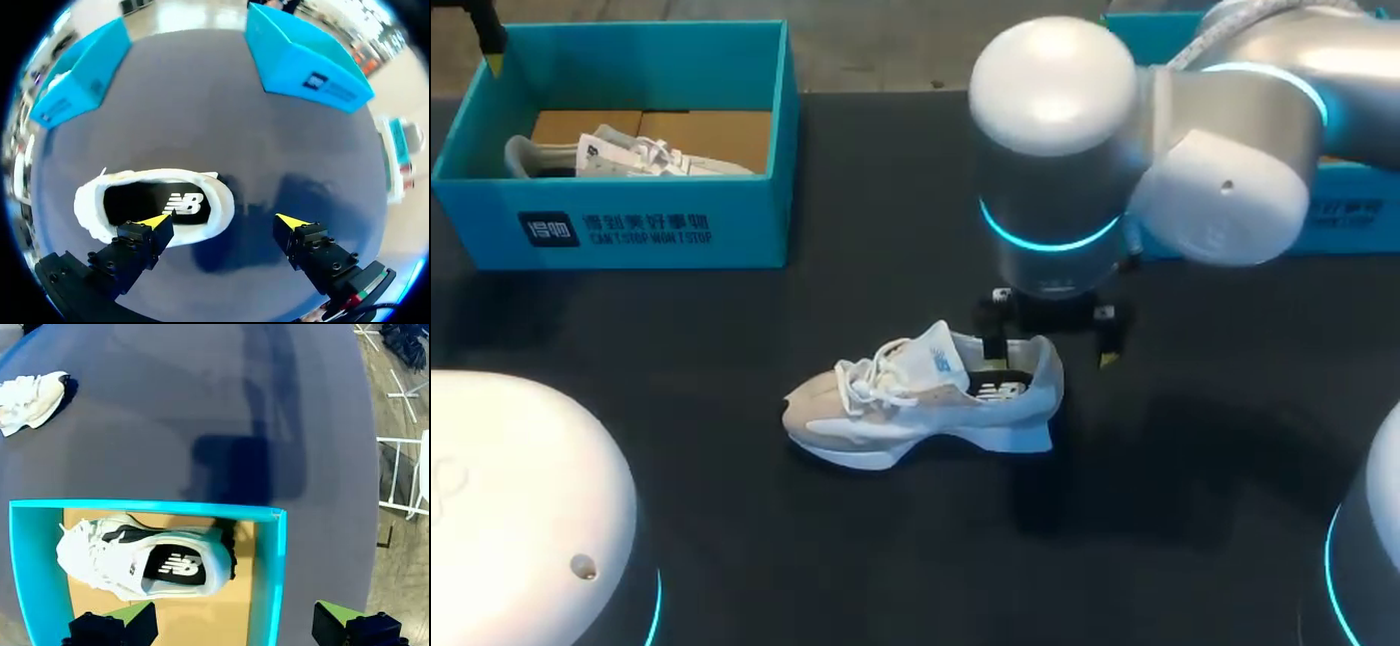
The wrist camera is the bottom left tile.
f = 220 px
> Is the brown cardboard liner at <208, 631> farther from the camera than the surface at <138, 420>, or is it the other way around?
surface at <138, 420>
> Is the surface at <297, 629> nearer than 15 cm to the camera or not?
nope
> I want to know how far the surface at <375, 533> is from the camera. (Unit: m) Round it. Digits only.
0.32
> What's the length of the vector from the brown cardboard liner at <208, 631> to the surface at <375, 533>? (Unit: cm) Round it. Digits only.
36
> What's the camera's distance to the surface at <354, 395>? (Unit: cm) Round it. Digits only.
35
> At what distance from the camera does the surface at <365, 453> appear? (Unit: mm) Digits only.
340
